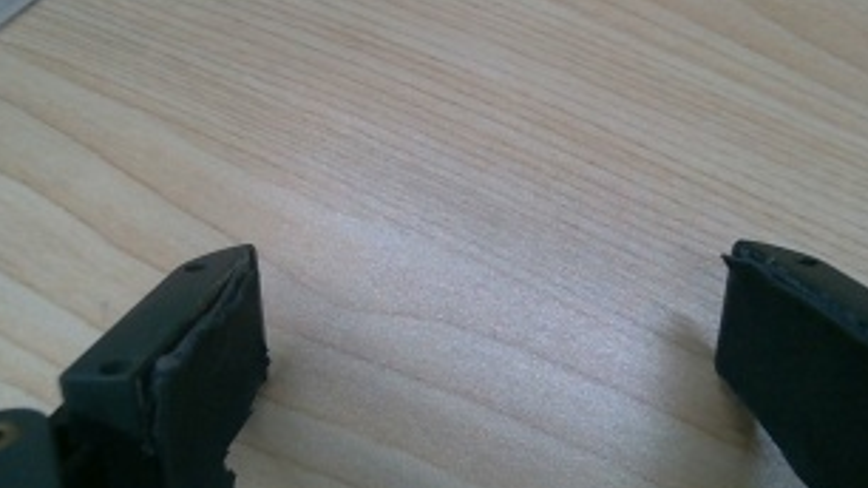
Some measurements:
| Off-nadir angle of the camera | 28° |
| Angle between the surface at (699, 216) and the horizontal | 0° |
